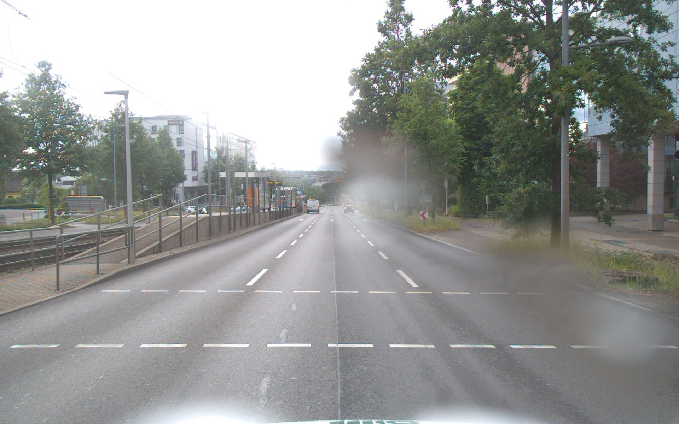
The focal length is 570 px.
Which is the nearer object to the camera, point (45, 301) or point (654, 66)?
point (45, 301)

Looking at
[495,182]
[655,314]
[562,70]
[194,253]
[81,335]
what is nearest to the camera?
[81,335]

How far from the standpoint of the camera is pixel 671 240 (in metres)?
29.2

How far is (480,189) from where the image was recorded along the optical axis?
48095 mm

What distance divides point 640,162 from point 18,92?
172 feet

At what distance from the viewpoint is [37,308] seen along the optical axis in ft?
28.7

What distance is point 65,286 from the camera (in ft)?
35.7

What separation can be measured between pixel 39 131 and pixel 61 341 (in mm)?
48650

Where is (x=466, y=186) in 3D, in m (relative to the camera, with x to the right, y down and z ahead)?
(10.75, -1.88, 50.60)

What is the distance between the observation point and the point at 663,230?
35353 millimetres

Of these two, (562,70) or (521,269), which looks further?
(521,269)

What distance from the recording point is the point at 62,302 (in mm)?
9333

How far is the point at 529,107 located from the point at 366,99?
27.3 metres

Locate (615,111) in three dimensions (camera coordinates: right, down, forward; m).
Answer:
(7.20, -2.48, 15.21)

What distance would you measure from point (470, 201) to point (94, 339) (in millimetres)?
46516

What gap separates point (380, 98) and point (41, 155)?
33276 mm

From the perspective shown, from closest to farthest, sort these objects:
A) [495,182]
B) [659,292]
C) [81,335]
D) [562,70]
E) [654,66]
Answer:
1. [81,335]
2. [659,292]
3. [562,70]
4. [654,66]
5. [495,182]

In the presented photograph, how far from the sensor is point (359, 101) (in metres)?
44.9

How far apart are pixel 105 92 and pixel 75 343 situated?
9.17m

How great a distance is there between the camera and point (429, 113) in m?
36.6

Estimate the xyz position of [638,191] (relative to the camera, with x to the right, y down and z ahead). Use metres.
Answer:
(27.54, -1.54, 53.53)

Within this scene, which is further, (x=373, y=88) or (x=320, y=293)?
(x=373, y=88)

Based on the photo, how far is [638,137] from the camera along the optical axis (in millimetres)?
14935
